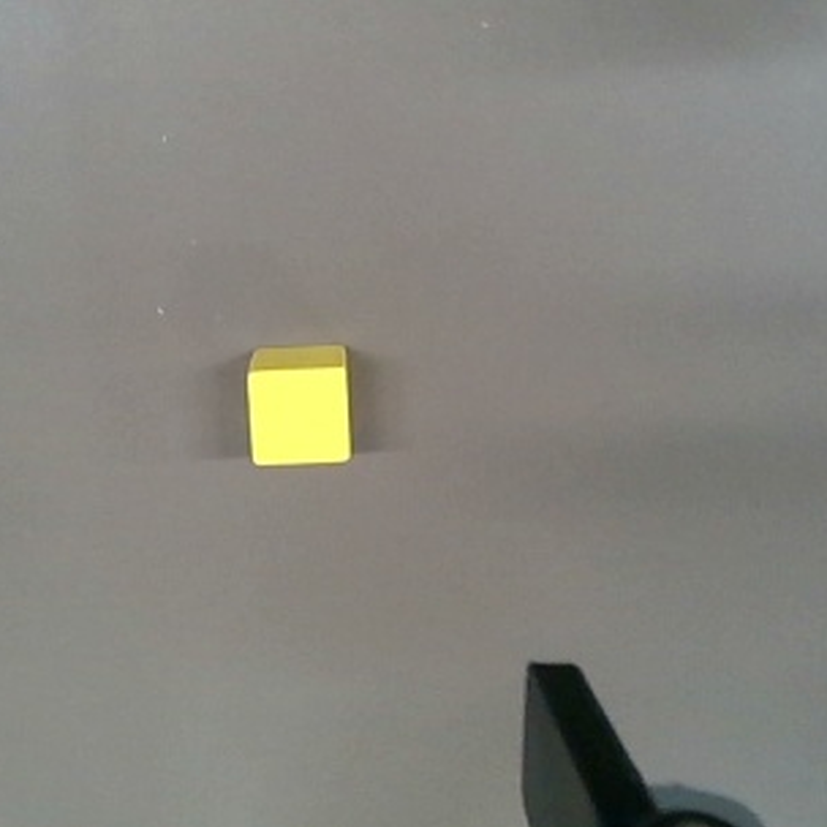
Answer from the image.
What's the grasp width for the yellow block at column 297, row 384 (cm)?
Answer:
4.9
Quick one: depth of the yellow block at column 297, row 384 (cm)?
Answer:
52.1
